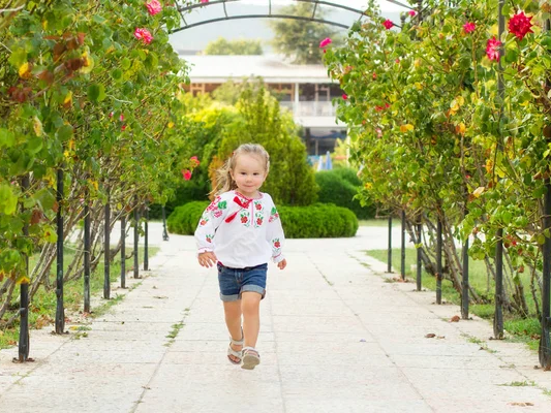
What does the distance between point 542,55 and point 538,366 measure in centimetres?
192

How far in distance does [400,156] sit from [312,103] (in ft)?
162

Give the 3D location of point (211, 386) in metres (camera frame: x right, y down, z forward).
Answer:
(-0.34, 0.95, 5.33)

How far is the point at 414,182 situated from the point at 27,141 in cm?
539

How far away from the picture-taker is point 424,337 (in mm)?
7283

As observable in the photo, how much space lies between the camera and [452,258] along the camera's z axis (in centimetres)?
1006

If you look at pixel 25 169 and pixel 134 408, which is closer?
pixel 25 169

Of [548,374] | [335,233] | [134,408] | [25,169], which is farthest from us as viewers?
[335,233]

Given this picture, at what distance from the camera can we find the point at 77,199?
7.04 m

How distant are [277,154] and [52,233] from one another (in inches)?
694

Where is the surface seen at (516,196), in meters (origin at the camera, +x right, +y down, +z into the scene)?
(1.46, -0.06, 6.16)

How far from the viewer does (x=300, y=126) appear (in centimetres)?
5076

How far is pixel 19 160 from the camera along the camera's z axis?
348cm

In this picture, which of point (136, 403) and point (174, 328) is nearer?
point (136, 403)

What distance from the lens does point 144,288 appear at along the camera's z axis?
1094 cm

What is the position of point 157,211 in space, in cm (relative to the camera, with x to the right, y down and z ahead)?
(-361, 14, 3093)

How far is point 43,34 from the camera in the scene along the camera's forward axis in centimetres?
391

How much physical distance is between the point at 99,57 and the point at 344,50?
4.52m

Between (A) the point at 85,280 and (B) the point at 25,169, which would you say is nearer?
(B) the point at 25,169

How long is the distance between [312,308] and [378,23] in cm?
276

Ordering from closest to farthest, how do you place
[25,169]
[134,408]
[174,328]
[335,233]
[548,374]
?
1. [25,169]
2. [134,408]
3. [548,374]
4. [174,328]
5. [335,233]

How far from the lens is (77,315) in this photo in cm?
833

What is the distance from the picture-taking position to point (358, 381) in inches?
218
